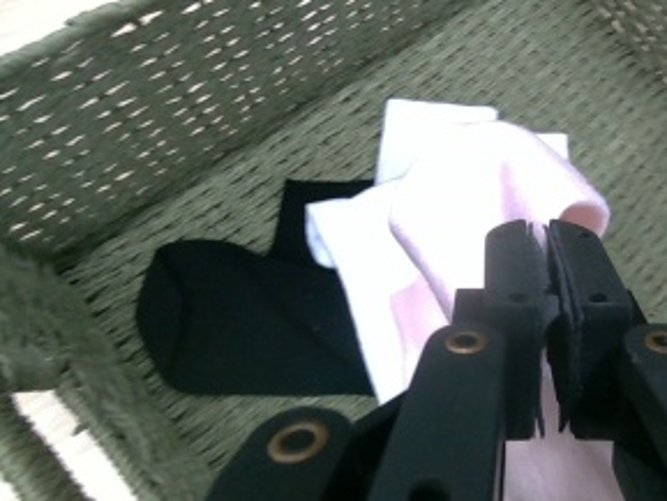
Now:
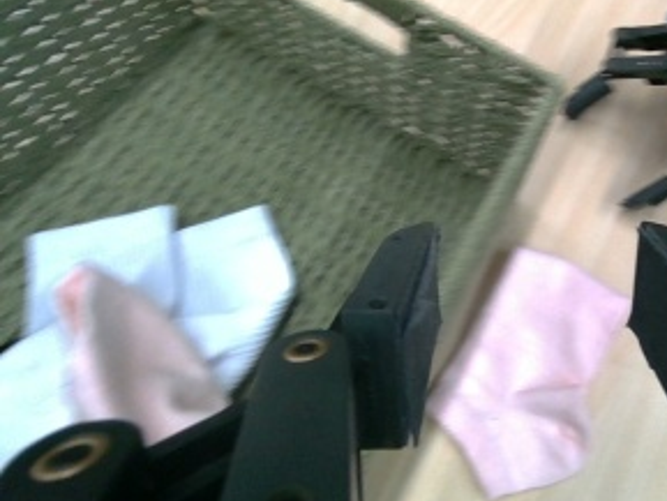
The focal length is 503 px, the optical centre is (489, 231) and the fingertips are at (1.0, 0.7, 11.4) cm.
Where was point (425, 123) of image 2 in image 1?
out of view
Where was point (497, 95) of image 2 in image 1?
out of view
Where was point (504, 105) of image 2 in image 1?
out of view
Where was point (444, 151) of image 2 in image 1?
out of view
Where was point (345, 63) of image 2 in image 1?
out of view
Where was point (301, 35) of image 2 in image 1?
out of view
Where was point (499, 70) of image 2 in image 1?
out of view
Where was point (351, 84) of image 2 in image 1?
[663, 51]
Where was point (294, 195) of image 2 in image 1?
[586, 134]
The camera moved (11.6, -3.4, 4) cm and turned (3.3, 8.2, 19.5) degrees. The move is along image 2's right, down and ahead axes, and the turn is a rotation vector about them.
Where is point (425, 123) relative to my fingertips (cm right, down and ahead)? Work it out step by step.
In image 1: out of view, so can't triangulate
Depth ≈ 31.9 cm
Right of the camera = (x − centre x) × depth / focal length = (425 − 489) × 31.9 / 503 = -4.1 cm
Down from the camera = (y − centre y) × depth / focal length = (123 − 231) × 31.9 / 503 = -6.8 cm
From the fingertips = (right, down, depth) − fingertips = (-4.1, -6.8, 31.9) − (1.0, 0.7, 11.4) = (-5.1, -7.5, 20.5) cm
Between the fingers? no
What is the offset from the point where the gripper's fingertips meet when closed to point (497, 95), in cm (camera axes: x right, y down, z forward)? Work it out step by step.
In image 1: out of view, so can't triangulate
Depth ≈ 26.5 cm
Right of the camera = (x − centre x) × depth / focal length = (497 − 489) × 26.5 / 503 = 0.4 cm
Down from the camera = (y − centre y) × depth / focal length = (95 − 231) × 26.5 / 503 = -7.2 cm
From the fingertips = (right, down, depth) − fingertips = (0.4, -7.2, 26.5) − (1.0, 0.7, 11.4) = (-0.6, -7.9, 15.1) cm
Between the fingers? no
